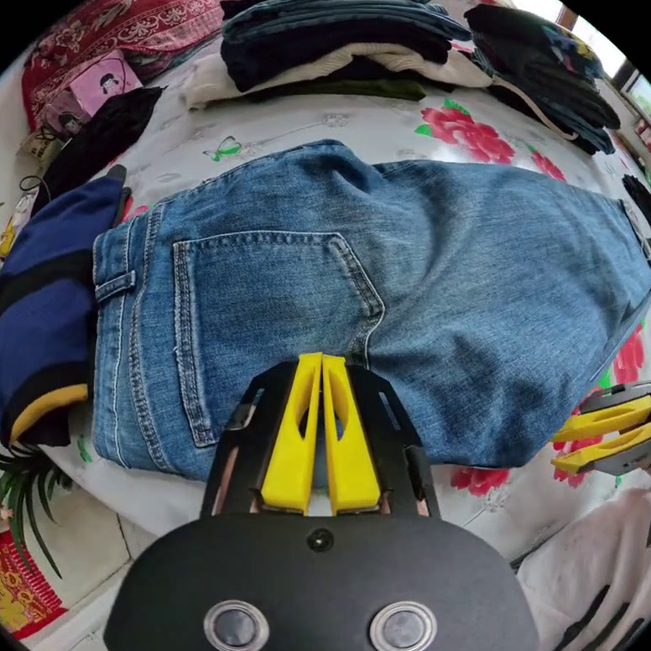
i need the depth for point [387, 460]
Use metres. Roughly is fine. about 0.07 metres
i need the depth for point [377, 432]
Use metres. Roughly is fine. about 0.08 metres
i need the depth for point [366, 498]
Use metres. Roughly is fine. about 0.06 metres
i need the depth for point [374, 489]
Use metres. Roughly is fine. about 0.06 metres
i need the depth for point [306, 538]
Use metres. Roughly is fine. about 0.04 metres
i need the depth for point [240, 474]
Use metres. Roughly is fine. about 0.06 metres
